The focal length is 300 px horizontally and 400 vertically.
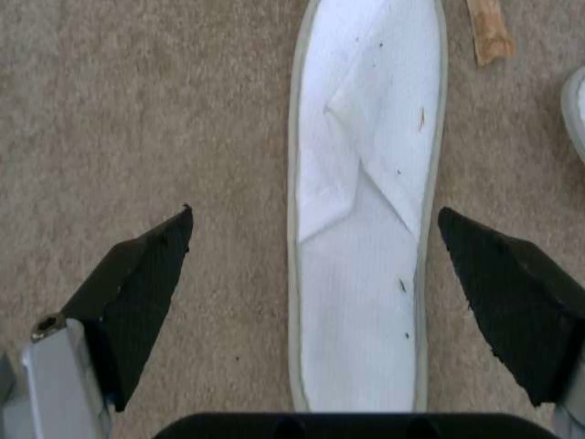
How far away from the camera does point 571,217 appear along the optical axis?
0.659 feet

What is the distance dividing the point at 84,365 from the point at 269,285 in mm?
130

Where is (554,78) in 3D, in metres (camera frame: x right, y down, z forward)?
(0.198, -0.080, 0.216)

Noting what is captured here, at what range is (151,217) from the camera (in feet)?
0.63

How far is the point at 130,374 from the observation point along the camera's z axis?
0.08 m

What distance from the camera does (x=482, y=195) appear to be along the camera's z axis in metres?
0.20

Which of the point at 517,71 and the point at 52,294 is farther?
the point at 517,71

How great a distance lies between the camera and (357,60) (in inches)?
7.10

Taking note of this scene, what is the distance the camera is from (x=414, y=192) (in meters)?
0.19

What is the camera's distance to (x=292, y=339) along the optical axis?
0.574 ft

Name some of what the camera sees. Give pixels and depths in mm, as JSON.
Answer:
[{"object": "slipper", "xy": [365, 202], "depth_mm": 176}]

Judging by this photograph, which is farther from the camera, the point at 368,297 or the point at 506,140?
the point at 506,140

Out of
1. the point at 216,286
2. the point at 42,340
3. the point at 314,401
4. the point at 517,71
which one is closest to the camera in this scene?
the point at 42,340

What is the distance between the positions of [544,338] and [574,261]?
17.8 cm

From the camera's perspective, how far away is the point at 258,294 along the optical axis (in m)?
0.19

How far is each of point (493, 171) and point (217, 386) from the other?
21.7 cm

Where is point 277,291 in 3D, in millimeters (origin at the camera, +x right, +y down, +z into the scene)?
(-10, 35, 188)

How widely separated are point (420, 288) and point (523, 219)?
87mm
